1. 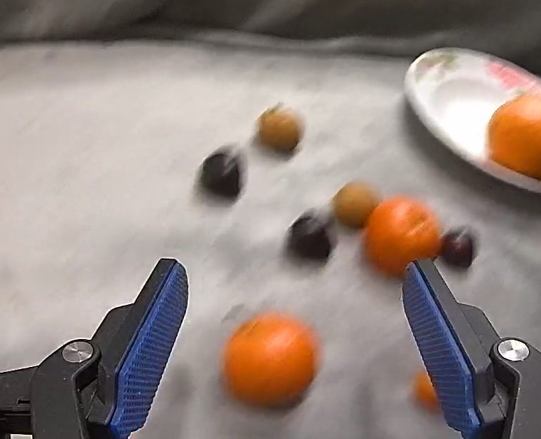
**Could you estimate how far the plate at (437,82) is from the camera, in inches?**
12.9in

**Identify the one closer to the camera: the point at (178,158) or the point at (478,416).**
the point at (478,416)

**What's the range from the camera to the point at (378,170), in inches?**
10.7in

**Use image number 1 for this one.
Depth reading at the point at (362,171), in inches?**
10.6in

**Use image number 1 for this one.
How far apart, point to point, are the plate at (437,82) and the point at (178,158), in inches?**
8.7in

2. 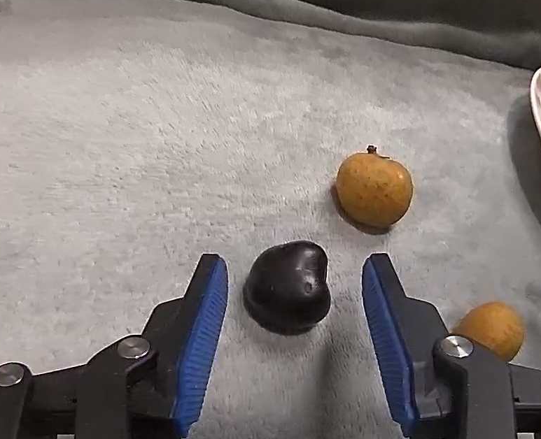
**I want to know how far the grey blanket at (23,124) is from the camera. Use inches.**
5.7in

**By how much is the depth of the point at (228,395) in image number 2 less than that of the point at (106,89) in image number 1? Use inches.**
6.7in

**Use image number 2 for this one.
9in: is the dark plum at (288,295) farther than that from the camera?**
no

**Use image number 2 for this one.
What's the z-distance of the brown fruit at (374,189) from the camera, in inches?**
5.9in

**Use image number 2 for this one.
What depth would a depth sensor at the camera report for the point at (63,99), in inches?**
6.2in

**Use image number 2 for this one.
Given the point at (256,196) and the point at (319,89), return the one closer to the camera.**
the point at (256,196)

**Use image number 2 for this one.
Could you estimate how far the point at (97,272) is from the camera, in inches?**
5.0in

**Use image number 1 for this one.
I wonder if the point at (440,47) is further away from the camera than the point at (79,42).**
yes

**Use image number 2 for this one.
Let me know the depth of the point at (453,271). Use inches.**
6.4in

